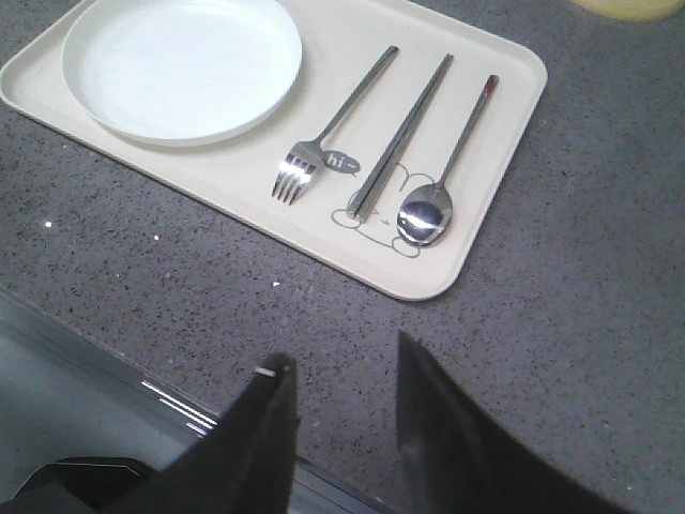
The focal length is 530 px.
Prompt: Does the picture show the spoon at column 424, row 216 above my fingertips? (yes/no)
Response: Yes.

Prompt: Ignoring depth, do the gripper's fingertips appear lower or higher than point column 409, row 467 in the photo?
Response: Higher.

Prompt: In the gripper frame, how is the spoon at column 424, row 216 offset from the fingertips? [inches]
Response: Right: 2.2 in, down: 1.6 in and forward: 10.0 in.

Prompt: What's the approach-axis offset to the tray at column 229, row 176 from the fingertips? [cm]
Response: Roughly 27.6 cm.

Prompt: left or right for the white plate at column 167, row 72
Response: Left.

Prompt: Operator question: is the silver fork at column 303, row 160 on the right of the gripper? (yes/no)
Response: No.

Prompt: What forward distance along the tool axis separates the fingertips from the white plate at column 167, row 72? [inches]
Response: Roughly 13.6 in.

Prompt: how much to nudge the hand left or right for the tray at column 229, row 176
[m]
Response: Left: 0.084 m.

